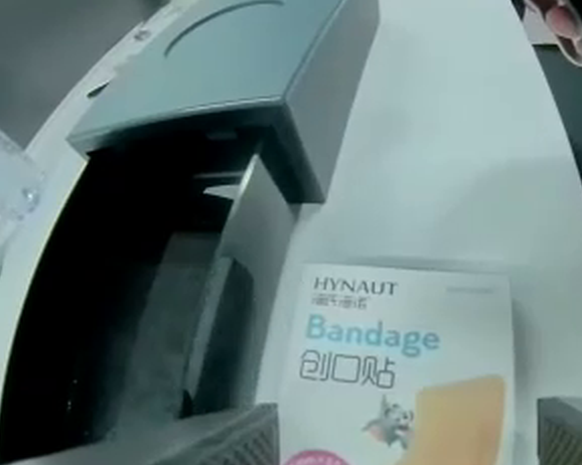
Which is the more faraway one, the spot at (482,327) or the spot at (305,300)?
spot at (305,300)
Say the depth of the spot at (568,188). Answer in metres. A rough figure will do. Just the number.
0.12
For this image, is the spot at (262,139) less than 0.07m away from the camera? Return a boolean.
false
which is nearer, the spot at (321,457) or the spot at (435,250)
spot at (321,457)
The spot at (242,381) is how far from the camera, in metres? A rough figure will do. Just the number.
0.12
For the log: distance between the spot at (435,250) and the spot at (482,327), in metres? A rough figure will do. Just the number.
0.05
